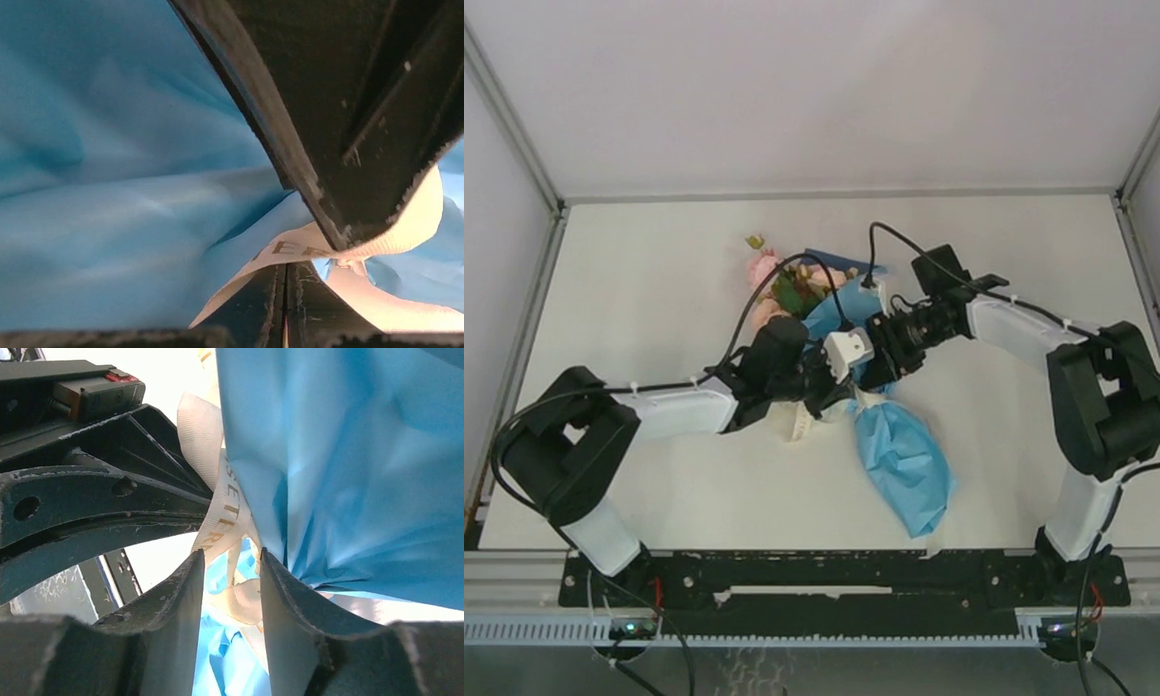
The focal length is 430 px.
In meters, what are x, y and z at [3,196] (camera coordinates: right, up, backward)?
(-0.081, -0.008, -0.166)

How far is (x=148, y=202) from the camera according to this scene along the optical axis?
15.8 centimetres

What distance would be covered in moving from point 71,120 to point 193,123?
45mm

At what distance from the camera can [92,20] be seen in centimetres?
17.6

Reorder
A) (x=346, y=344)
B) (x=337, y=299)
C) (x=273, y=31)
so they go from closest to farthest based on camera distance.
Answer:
1. (x=346, y=344)
2. (x=273, y=31)
3. (x=337, y=299)

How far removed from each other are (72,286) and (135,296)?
0.074ft

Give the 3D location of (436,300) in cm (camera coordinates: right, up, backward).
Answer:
(7.8, -4.8, -15.2)

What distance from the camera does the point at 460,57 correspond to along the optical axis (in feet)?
0.21

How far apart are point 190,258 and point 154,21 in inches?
3.68

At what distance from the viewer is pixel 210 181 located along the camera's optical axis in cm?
15.6

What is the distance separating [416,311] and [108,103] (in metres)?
0.16

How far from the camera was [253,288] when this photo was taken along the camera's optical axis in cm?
10.1

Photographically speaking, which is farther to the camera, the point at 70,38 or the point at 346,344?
the point at 70,38

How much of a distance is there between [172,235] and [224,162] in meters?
0.04

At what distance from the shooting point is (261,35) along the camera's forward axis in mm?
60

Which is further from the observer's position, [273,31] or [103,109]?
[103,109]

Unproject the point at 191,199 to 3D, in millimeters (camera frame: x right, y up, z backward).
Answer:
(-14, -9, -156)

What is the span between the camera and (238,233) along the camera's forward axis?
6.06 inches

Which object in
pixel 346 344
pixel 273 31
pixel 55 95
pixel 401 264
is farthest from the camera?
pixel 55 95

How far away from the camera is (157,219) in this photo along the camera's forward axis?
0.16m

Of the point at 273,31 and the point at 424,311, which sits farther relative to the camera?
the point at 424,311

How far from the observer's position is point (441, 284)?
14.9 cm

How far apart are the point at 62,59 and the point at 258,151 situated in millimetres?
81
